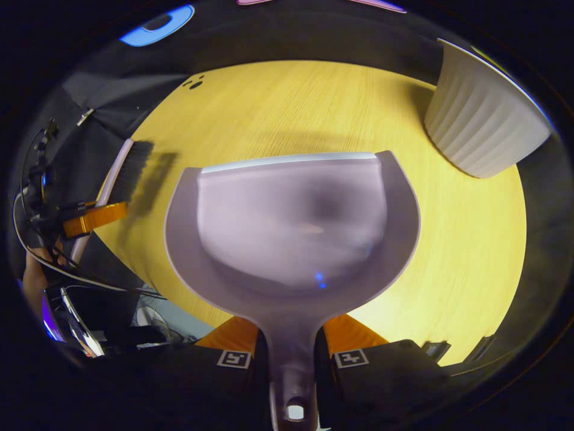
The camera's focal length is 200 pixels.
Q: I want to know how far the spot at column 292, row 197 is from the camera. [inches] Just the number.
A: 6.7
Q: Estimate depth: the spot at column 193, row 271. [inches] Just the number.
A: 5.3
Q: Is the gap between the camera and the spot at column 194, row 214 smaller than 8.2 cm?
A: no
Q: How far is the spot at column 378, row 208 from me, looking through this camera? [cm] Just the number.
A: 15.9
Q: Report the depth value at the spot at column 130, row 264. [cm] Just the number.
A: 25.2
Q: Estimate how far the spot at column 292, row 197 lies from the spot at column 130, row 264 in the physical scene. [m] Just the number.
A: 0.327
